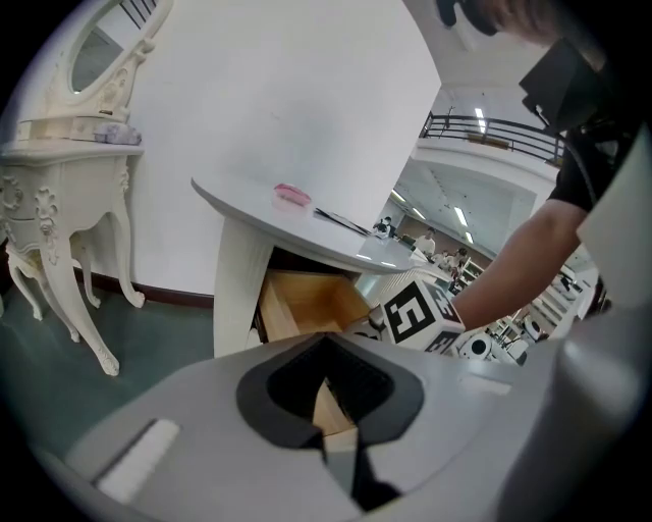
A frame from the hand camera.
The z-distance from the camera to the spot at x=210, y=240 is 62.0 centimetres.
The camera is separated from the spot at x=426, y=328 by 12.4 centimetres.
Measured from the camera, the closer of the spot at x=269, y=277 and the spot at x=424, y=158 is the spot at x=269, y=277.
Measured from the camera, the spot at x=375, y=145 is 69.6 centimetres away.
